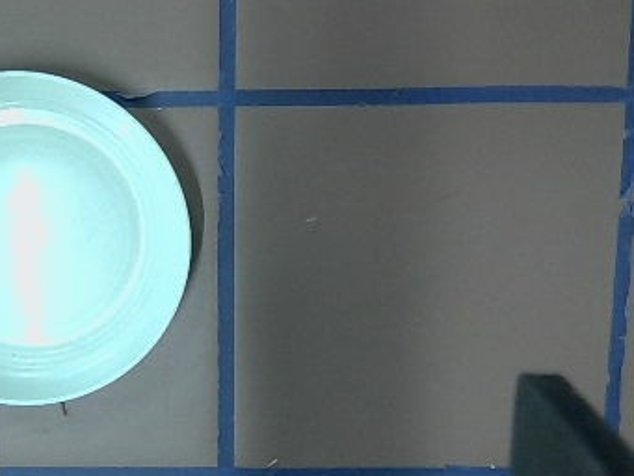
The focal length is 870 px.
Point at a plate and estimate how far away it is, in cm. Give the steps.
Pixel: (21, 216)
Endpoints: (21, 71), (21, 404)
Size in the image = 404 - 71 = 333 px
True size ≈ 19.8 cm
Distance = focal length * true size / size in the image = 870 * 19.8 / 333 = 51.7 cm
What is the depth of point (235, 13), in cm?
50.8
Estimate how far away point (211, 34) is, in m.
0.510
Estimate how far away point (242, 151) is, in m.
0.519
